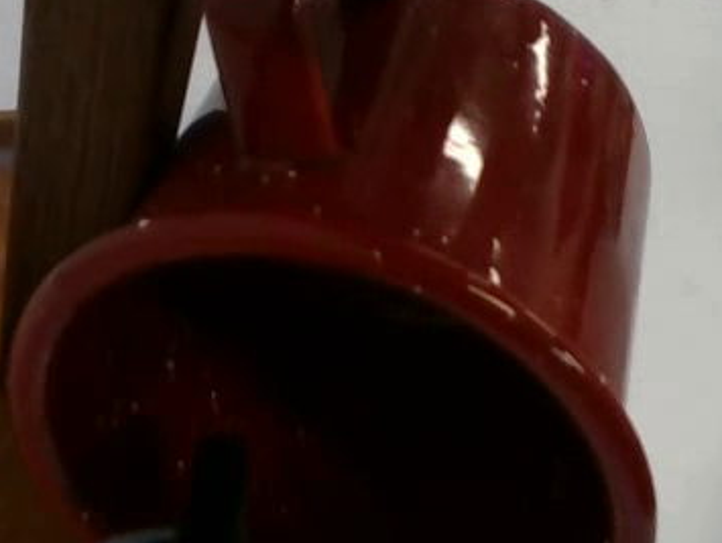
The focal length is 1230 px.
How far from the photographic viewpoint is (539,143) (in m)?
0.19

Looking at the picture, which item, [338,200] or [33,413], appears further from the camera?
[33,413]

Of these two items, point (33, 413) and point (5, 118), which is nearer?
point (33, 413)

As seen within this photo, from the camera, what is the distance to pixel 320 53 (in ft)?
0.63

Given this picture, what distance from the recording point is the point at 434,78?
191mm

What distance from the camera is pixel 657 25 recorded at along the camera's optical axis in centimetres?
43.8

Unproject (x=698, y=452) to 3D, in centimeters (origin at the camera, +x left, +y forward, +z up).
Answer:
(-8.6, 32.2, -4.6)

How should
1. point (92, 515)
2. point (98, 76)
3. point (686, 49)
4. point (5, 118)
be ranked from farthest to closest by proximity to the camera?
1. point (686, 49)
2. point (5, 118)
3. point (92, 515)
4. point (98, 76)

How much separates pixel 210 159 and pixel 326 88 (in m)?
0.02

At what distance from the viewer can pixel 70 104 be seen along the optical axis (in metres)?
0.19

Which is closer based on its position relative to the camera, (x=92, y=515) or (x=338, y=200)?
(x=338, y=200)

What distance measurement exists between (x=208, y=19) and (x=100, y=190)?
0.139 ft

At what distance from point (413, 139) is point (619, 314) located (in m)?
0.04

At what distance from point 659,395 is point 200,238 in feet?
0.65

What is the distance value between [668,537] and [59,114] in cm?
18.7

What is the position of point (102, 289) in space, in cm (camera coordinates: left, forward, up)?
(3.7, 17.3, -0.3)

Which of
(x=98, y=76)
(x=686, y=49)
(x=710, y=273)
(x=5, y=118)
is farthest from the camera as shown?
(x=686, y=49)

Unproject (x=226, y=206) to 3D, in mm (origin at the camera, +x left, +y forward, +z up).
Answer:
(18, 164, 9)

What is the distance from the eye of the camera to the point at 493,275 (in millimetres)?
162

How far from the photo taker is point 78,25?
17.8 cm

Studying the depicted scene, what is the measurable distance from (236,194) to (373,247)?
0.02 meters

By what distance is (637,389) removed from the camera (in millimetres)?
330

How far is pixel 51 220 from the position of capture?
8.18 inches
